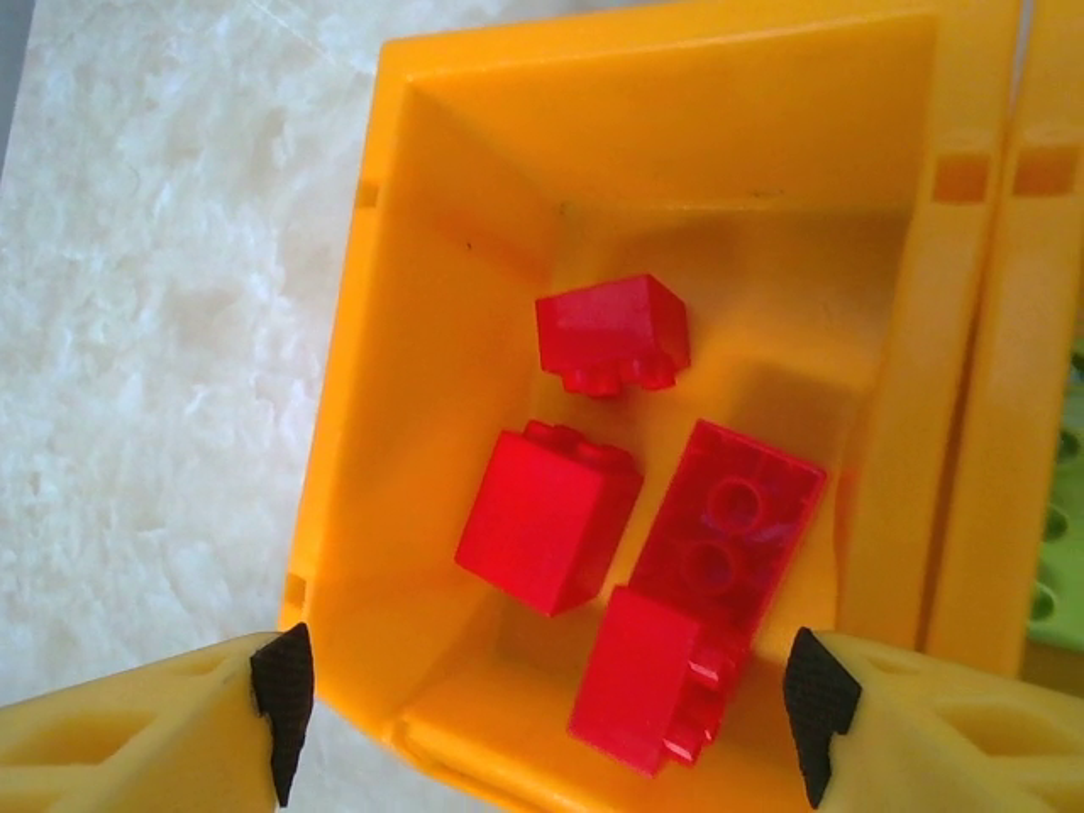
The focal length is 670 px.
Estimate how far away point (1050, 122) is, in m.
0.09
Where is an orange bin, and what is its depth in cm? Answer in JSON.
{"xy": [788, 160], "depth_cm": 14.7}
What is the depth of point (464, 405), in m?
0.18
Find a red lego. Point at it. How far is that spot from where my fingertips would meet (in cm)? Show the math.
Where the fingertips would meet: pixel (546, 665), depth ≈ 9.3 cm
Red lego: pixel (612, 334), depth ≈ 16.4 cm
Forward = object depth - fingertip depth = 16.4 - 9.3 = 7.1 cm
Right of the fingertips ≈ 1.7 cm
Down from the fingertips ≈ -5.5 cm
Distance = √(forward² + right² + down²) = √(7.1² + 1.7² + (-5.5)²) = 9.1 cm
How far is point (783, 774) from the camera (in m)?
0.16
